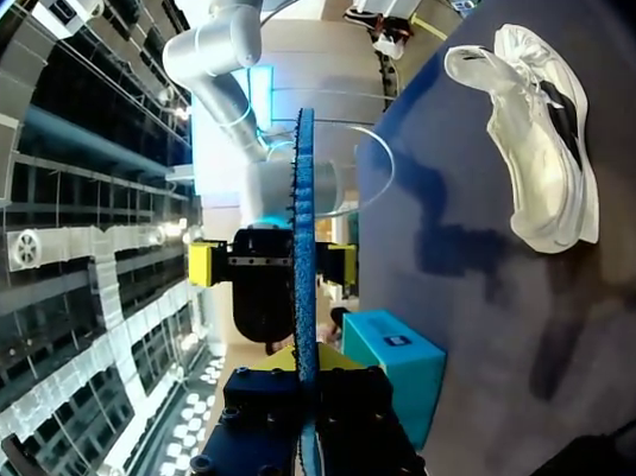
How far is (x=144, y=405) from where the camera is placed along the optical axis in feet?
11.546

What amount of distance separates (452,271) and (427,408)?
311 millimetres

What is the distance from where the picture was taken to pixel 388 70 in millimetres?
2142

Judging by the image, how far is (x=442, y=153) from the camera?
17.91 inches

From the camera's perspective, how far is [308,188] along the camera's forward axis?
0.088 m

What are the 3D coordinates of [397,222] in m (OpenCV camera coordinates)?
(0.229, -0.045, 0.699)

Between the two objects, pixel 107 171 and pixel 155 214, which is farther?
pixel 155 214

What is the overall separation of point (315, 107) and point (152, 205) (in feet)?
17.371

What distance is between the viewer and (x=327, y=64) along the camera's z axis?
6.870 feet

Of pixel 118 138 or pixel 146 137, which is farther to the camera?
pixel 146 137

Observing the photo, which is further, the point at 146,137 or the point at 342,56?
the point at 146,137

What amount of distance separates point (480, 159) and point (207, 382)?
729.5 centimetres

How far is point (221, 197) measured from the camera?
2.290 metres

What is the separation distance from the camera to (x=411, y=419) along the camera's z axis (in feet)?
1.362

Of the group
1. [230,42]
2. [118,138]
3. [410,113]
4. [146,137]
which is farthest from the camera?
[146,137]

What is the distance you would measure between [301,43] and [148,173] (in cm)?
496.4

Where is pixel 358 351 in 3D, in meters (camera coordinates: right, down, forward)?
(0.136, 0.375, 0.763)

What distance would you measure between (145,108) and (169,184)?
2292mm

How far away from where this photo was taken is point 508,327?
0.277 m

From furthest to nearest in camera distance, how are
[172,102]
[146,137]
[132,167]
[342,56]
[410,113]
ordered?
[172,102] > [146,137] > [132,167] > [342,56] > [410,113]

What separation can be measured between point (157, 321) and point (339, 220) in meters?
5.342

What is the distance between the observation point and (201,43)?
0.304 meters

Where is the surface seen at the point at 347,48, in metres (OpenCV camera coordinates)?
(0.335, -2.043, 2.119)
